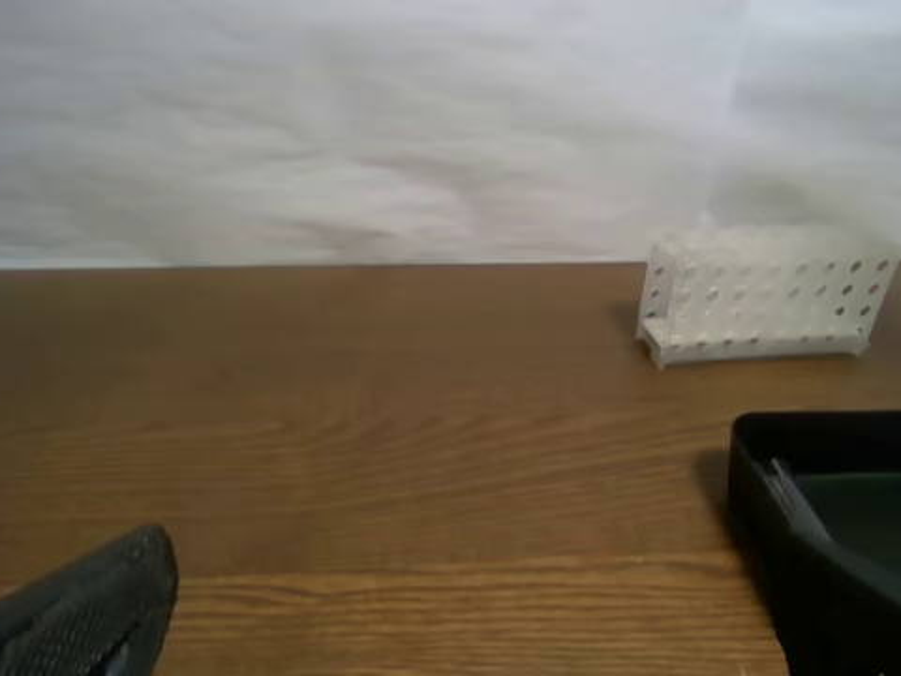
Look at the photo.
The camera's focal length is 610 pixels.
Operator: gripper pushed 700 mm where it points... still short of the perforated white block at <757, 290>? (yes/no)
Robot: No
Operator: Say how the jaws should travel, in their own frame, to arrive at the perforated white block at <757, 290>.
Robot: You'd move 204 mm right, 92 mm down and 355 mm forward.
